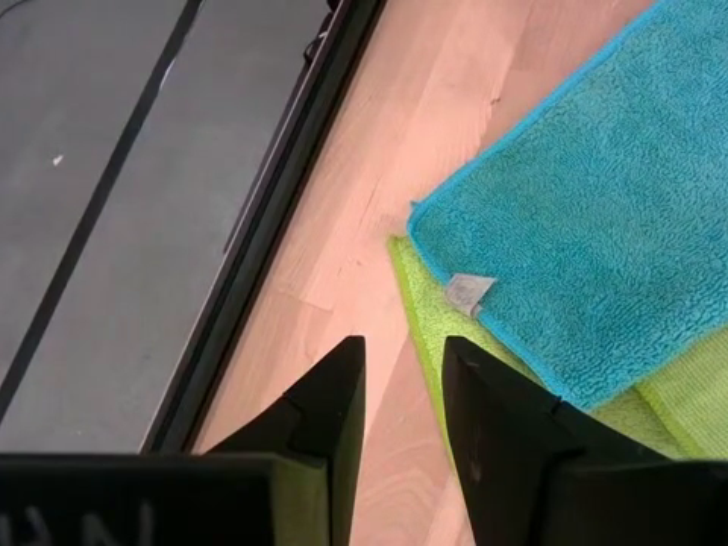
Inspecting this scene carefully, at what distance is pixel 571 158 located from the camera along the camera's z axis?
266mm

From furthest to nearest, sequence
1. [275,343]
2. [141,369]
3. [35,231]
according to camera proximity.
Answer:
[35,231] > [141,369] > [275,343]

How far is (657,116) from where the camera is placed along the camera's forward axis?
257 mm

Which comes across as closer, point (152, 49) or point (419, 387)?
point (419, 387)

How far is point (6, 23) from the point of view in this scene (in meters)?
2.087

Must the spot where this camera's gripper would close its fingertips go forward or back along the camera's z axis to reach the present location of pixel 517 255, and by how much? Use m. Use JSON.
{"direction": "forward", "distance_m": 0.148}

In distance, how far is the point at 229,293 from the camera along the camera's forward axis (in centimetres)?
30.5

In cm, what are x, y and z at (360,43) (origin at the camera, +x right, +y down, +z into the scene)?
(-0.3, -15.8, 33.9)

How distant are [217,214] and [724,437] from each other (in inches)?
54.15

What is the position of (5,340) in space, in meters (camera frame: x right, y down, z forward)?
(-1.156, 0.218, 1.562)

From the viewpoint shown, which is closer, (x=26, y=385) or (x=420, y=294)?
(x=420, y=294)

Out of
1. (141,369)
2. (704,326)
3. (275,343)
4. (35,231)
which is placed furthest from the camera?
(35,231)

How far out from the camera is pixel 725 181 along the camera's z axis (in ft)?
0.770

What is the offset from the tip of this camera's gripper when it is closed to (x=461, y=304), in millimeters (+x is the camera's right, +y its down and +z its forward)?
(43, -3, 155)

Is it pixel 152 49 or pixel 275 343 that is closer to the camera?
pixel 275 343

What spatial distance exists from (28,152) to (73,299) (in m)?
0.686

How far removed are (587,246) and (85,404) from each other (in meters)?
1.506

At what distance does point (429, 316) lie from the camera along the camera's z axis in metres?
0.270

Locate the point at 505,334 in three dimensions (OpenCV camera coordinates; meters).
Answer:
(0.071, 0.031, 0.244)

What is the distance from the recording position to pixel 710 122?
247mm

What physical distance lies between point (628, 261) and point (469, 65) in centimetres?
15.8

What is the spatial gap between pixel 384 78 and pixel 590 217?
0.164 m

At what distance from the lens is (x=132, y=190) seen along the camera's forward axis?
1563mm

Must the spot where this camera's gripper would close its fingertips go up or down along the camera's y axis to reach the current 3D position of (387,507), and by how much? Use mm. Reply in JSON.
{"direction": "down", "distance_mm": 101}

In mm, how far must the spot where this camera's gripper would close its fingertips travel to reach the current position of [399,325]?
168

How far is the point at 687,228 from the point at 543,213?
0.066 metres

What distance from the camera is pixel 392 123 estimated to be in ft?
1.037
